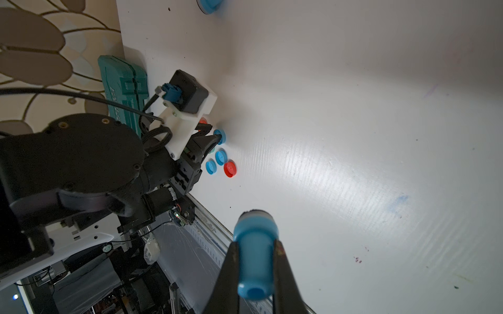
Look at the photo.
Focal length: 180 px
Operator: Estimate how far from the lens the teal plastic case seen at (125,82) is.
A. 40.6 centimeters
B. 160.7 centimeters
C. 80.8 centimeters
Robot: A.
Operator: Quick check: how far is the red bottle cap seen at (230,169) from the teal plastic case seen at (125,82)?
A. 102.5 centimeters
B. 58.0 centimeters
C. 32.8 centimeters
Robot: C.
